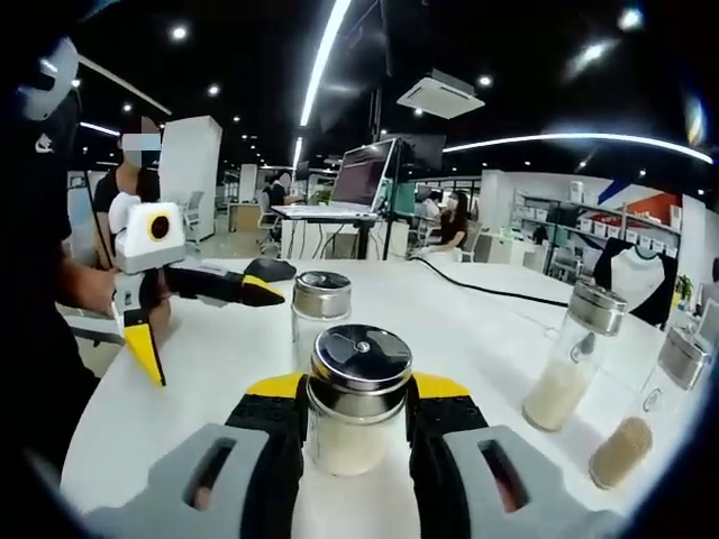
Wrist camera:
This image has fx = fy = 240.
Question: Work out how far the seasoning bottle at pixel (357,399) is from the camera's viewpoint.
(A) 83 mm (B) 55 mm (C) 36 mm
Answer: (A)

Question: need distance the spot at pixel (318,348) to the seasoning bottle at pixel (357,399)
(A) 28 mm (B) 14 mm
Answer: (A)

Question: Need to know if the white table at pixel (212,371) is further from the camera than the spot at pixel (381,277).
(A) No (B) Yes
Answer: (A)

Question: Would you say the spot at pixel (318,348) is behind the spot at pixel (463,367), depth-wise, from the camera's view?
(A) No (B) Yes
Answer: (A)

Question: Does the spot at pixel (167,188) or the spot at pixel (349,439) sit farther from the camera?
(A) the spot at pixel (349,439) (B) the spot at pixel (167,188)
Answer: (B)

